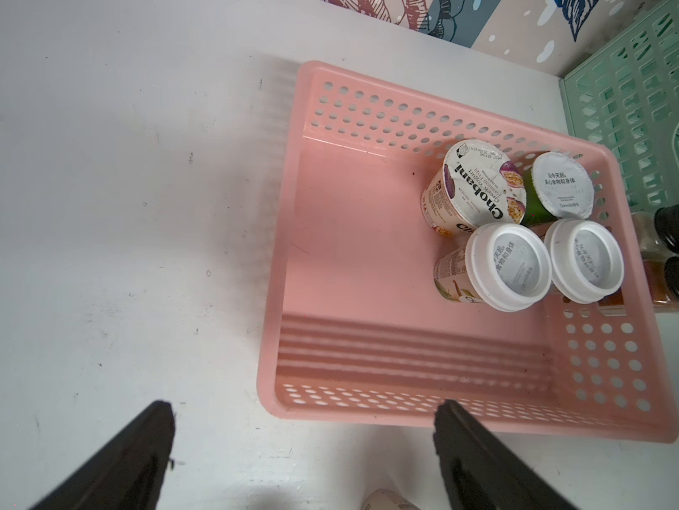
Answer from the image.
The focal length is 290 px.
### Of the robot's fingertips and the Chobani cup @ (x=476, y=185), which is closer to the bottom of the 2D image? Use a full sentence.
The robot's fingertips are closer to the bottom edge than the Chobani cup @ (x=476, y=185).

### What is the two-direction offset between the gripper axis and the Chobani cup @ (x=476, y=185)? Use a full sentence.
To face the Chobani cup @ (x=476, y=185) head-on, the hand should translate 16.7 cm right and 1.4 cm up.

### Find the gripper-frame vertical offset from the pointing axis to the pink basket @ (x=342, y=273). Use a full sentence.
The up/down move of the end effector in its own frame that lines it up with the pink basket @ (x=342, y=273) is 6.0 cm down.

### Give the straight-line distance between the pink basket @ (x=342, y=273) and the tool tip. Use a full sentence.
Distance from the claw tips to the pink basket @ (x=342, y=273) is estimated at 19.4 cm.

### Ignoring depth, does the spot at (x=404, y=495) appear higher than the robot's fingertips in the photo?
No.

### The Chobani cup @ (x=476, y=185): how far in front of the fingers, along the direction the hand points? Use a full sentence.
The forward distance from the fingertips along the approach axis to the Chobani cup @ (x=476, y=185) is 21.3 cm.

